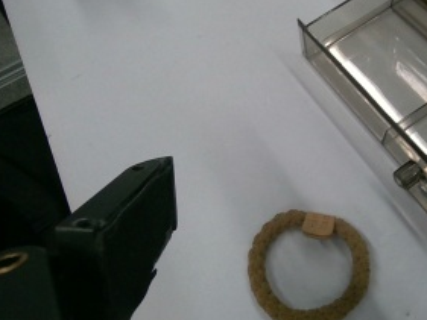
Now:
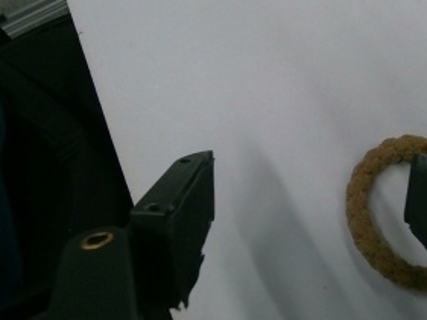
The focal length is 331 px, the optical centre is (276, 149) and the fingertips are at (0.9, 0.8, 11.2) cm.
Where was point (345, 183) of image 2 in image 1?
[247, 249]
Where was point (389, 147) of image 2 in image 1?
[278, 220]
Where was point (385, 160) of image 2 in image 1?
[275, 230]
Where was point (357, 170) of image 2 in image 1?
[255, 239]
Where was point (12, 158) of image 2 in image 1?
out of view
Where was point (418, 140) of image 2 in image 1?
[298, 213]
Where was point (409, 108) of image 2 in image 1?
[295, 187]
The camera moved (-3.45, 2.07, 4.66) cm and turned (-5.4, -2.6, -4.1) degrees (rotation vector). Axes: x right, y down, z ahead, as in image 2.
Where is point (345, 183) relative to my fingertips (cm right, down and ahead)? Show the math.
In image 1: (247, 249)
Lens distortion: small
With the camera's turn undone = (247, 249) rotated by (5.4, 2.6, 4.1) degrees = (257, 214)
Parallax in x = 257 − 345 = -88 px
Pixels from centre = 257 − 276 = -19 px
Depth = (focal length × move right − pixels from centre × move ahead) / parallax = (331 × (-3.45) − (-19) × 4.66) / (-88) = (-1141.95 − (-88.54)) / (-88) = -1053.41 / (-88) = 12.0 cm
Right of the camera = (x − centre x) × depth / focal length = (345 − 276) × 12.0 / 331 = 2.5 cm
Down from the camera = (y − centre y) × depth / focal length = (183 − 149) × 12.0 / 331 = 1.2 cm
From the fingertips = (right, down, depth) − fingertips = (2.5, 1.2, 12.0) − (0.9, 0.8, 11.2) = (1.6, 0.4, 0.8) cm
Between the fingers? maybe
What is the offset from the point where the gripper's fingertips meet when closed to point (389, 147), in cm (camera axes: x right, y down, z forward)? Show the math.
In image 1: (278, 220)
Lens distortion: small
With the camera's turn undone = (278, 220) rotated by (5.4, 2.6, 4.1) degrees = (289, 188)
Parallax in x = 289 − 389 = -100 px
Pixels from centre = 289 − 276 = 13 px
Depth = (focal length × move right − pixels from centre × move ahead) / parallax = (331 × (-3.45) − 13 × 4.66) / (-100) = (-1141.95 − 60.58) / (-100) = -1202.53 / (-100) = 12.0 cm
Right of the camera = (x − centre x) × depth / focal length = (389 − 276) × 12.0 / 331 = 4.1 cm
Down from the camera = (y − centre y) × depth / focal length = (147 − 149) × 12.0 / 331 = -0.1 cm
From the fingertips = (right, down, depth) − fingertips = (4.1, -0.1, 12.0) − (0.9, 0.8, 11.2) = (3.2, -0.9, 0.8) cm
Between the fingers? maybe
